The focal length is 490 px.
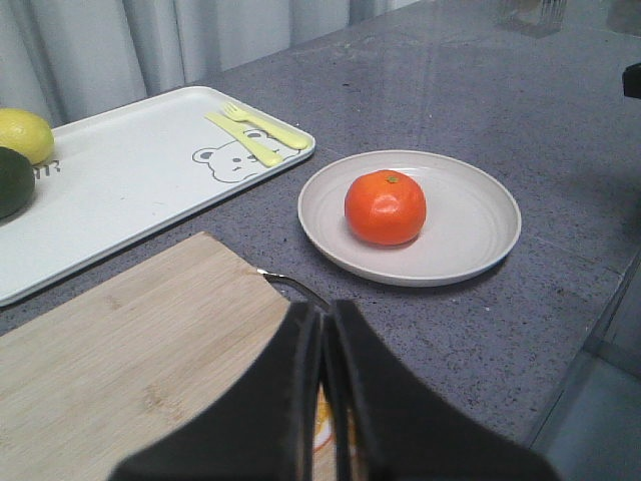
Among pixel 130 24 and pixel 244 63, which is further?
pixel 244 63

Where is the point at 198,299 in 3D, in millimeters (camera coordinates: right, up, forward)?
(-93, -61, 373)

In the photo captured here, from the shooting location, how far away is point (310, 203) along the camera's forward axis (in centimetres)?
47.2

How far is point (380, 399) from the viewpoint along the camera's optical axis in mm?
76

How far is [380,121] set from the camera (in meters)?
0.65

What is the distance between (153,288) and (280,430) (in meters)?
0.34

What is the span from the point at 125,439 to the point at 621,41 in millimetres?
994

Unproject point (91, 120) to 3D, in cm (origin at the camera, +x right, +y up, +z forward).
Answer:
(-29.5, 12.5, 63.4)

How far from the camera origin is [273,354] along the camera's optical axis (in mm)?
93

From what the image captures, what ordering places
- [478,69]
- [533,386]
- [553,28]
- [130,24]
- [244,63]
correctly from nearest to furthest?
[533,386] → [130,24] → [478,69] → [244,63] → [553,28]

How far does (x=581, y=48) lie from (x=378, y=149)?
514 millimetres

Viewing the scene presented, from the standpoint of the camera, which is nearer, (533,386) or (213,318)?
(533,386)

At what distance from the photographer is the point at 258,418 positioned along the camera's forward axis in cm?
7.0

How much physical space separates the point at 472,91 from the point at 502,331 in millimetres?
454

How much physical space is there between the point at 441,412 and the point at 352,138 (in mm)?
555

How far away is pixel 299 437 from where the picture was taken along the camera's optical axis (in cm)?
6.9

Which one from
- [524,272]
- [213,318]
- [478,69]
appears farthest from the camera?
[478,69]

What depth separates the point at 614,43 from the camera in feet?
2.89

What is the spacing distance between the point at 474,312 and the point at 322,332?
28.9 centimetres

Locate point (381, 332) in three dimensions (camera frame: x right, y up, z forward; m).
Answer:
(0.045, -0.085, 0.367)

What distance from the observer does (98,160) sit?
1.869 feet

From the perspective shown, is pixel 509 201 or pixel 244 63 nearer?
pixel 509 201

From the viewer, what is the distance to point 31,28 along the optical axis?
0.62 m
